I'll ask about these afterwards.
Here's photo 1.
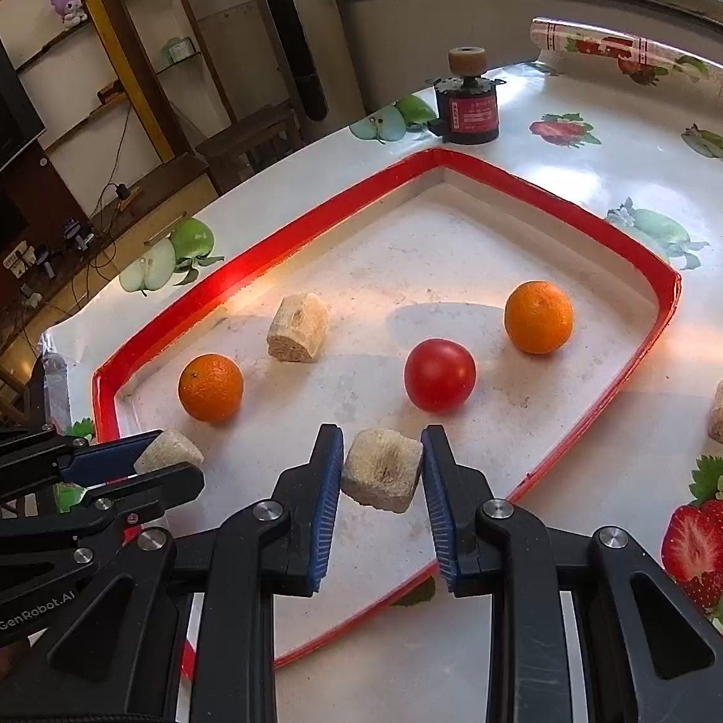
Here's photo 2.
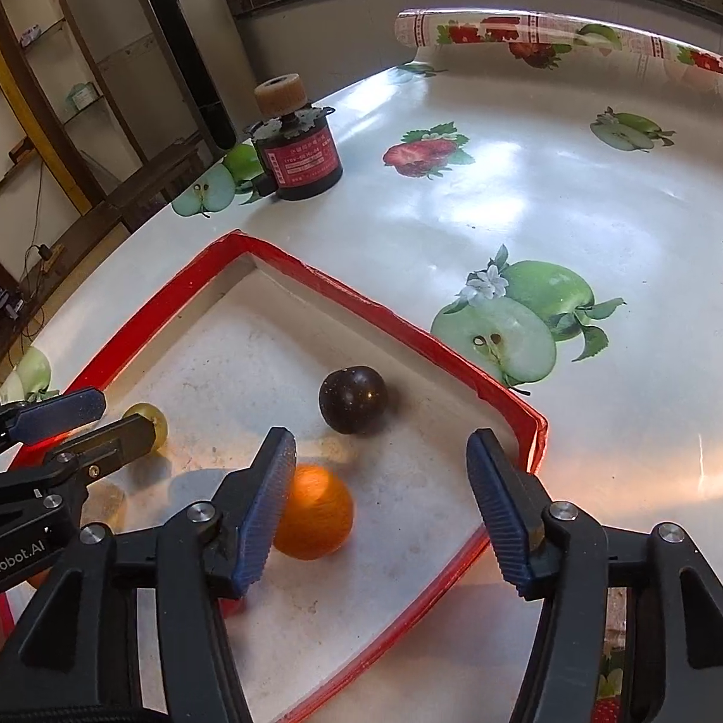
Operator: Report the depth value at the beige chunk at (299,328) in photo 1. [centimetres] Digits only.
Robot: 19.4
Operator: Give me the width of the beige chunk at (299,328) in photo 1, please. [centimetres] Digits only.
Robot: 3.0
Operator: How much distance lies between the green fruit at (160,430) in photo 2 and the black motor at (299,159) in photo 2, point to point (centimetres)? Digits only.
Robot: 19.8
